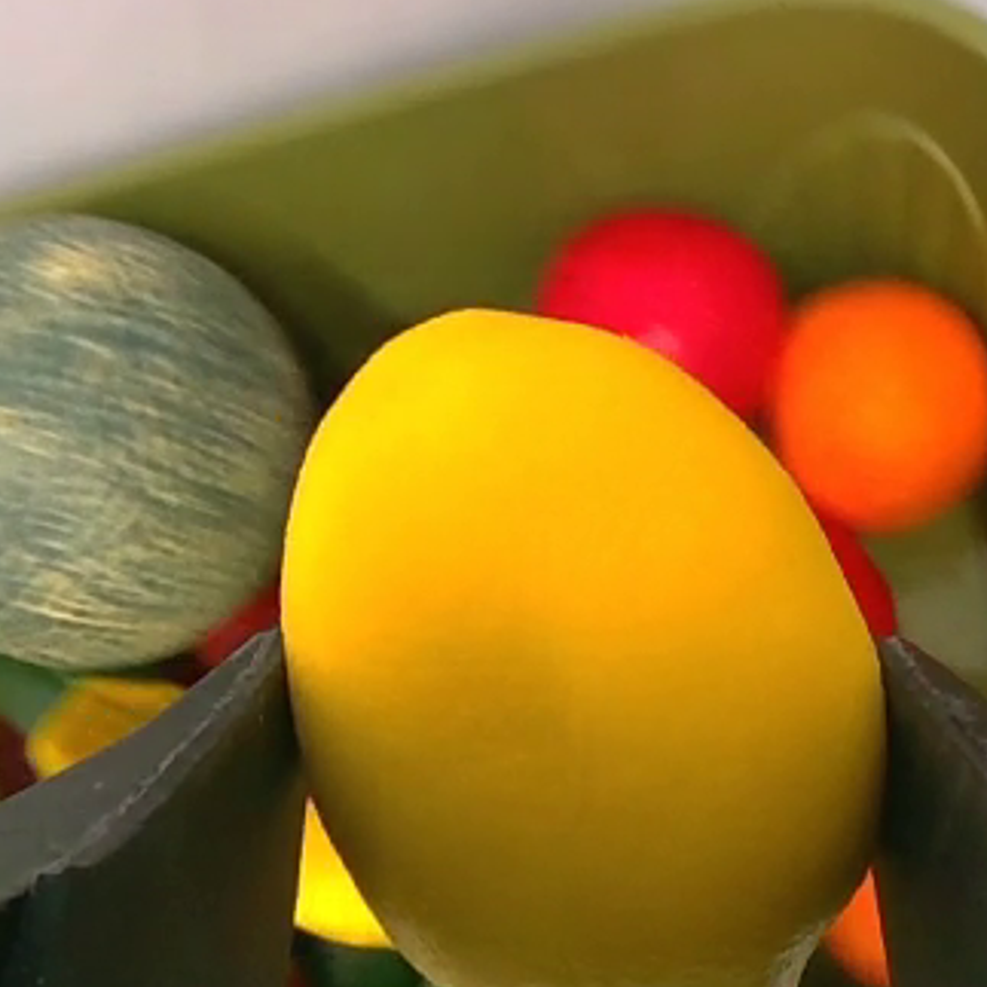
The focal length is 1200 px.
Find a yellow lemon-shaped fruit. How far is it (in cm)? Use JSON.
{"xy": [576, 679], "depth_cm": 11.4}
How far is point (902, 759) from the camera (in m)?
0.12
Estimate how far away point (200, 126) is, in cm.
29.2
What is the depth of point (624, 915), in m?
0.12
